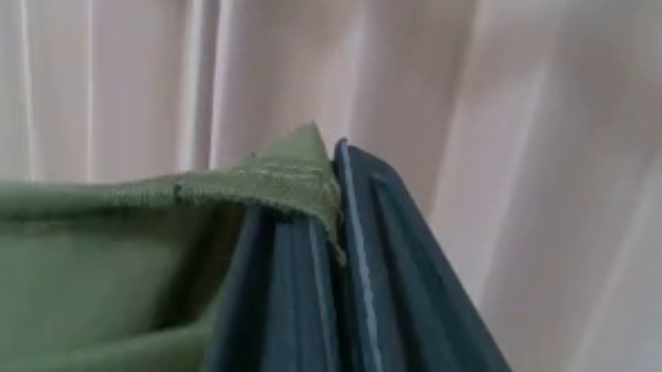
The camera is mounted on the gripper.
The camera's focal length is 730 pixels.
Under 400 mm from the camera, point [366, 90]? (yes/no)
no
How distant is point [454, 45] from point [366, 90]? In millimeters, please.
109
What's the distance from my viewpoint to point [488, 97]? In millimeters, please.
702
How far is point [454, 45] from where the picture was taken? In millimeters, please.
675
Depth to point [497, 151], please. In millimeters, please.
727
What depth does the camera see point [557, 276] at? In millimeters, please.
737
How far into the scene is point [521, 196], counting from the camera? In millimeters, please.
735
